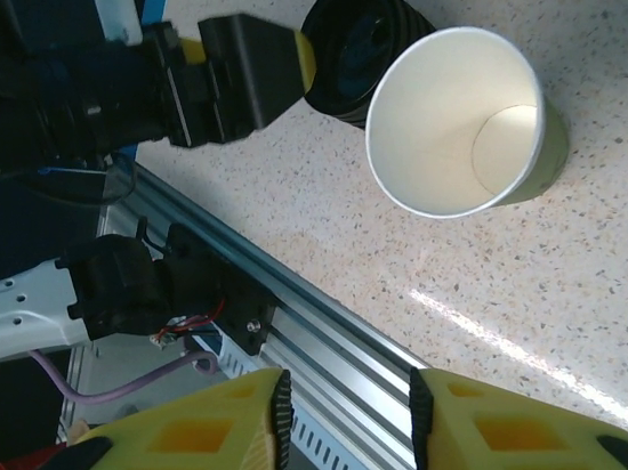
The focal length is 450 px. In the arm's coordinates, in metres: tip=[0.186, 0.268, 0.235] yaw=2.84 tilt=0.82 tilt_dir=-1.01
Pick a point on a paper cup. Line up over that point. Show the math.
Paper cup: pixel (467, 138)
Where the gripper would land: (586, 289)
Error right in the picture: about -0.066 m
Error up in the picture: about 0.099 m
Picture right, in the arm's axes = (cos(yaw), sin(yaw)) = (cos(2.84), sin(2.84)) = (-0.955, 0.297)
Picture up, in the arm's axes = (-sin(yaw), cos(yaw)) = (-0.297, -0.955)
Move = error right * picture right + error up * picture up = -0.066 * (-0.955, 0.297) + 0.099 * (-0.297, -0.955) = (0.034, -0.114) m
Goal = tip + move = (0.186, 0.268) + (0.034, -0.114) = (0.220, 0.154) m
Distance to move = sqrt(0.034^2 + (-0.114)^2) = 0.119 m
Already lined up (within 0.02 m)? 0.119 >= 0.02, so no
